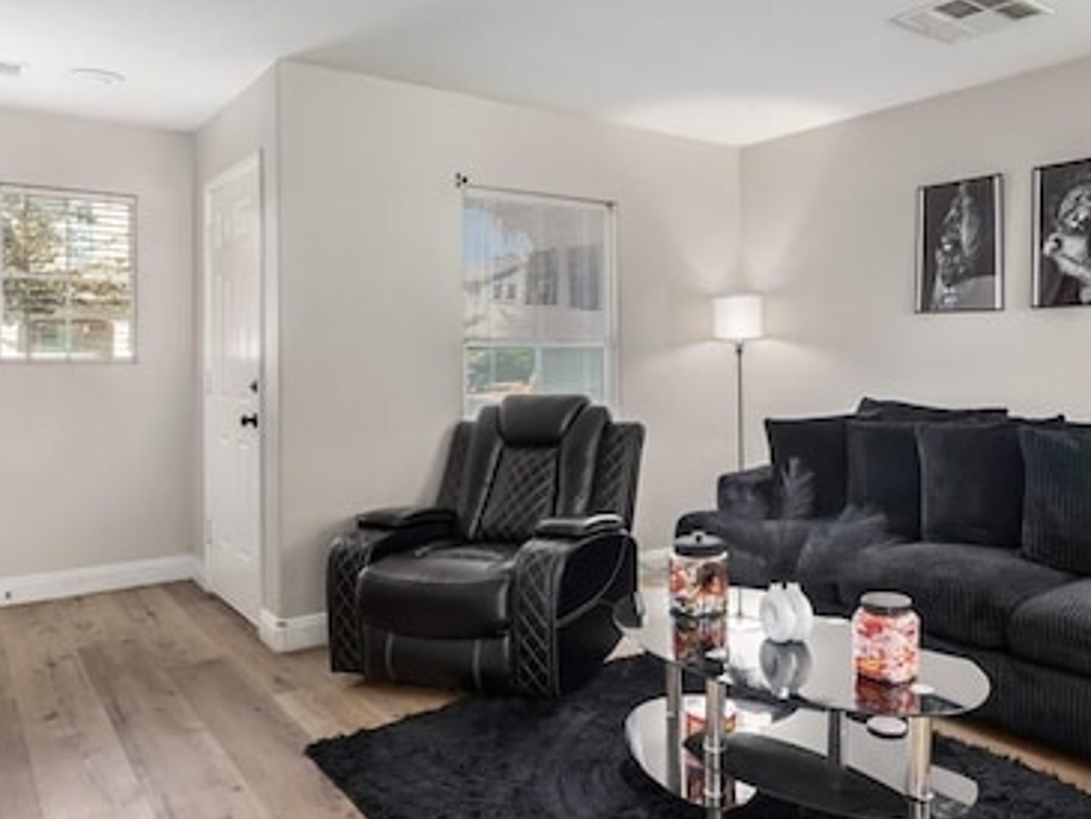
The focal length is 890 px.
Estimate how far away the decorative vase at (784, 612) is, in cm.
233.8
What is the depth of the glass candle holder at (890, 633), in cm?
209.6
